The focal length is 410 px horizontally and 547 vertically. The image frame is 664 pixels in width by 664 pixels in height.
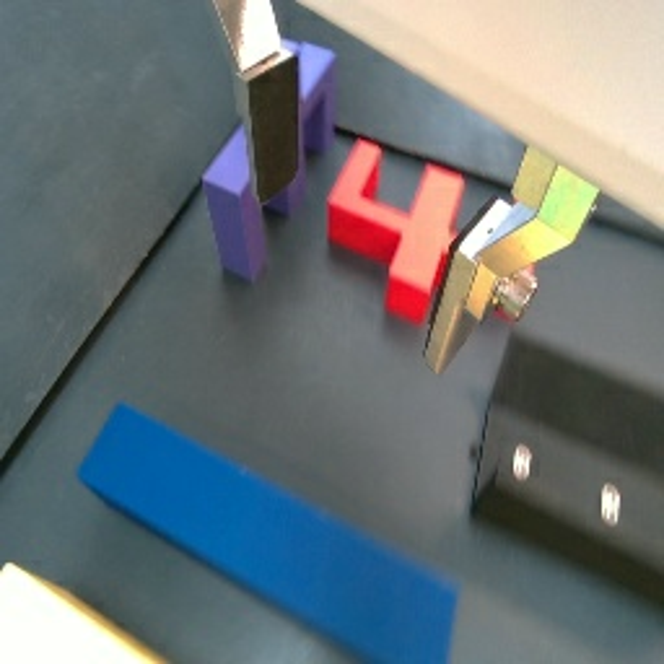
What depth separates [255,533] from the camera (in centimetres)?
20.3

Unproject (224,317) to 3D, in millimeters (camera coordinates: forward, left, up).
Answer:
(308, 76, 10)

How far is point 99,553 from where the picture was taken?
23.4 centimetres

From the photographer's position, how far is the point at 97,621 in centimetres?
18.1

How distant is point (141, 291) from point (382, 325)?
19.0 centimetres

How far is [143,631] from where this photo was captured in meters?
0.216

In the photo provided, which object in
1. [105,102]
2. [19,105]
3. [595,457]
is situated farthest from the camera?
[105,102]

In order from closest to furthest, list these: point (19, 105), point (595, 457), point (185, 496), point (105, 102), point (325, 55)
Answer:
point (185, 496) → point (595, 457) → point (19, 105) → point (105, 102) → point (325, 55)

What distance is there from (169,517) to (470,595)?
165 mm

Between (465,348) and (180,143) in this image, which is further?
(180,143)

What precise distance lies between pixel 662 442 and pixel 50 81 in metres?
0.439

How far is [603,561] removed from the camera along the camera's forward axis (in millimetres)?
207

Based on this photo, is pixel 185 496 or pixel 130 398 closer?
pixel 185 496

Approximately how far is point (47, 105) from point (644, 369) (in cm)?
44.6

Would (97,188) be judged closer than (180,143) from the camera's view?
Yes

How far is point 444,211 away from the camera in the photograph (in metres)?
0.314

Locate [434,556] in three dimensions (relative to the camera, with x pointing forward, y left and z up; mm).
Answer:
(233, -63, -96)

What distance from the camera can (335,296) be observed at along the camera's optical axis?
1.039ft

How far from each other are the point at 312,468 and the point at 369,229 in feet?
0.478

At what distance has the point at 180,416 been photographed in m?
0.272

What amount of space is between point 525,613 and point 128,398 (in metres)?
0.264

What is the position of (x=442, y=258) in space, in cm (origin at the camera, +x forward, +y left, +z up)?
(30.4, -8.8, 4.3)

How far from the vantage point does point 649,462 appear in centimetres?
24.4
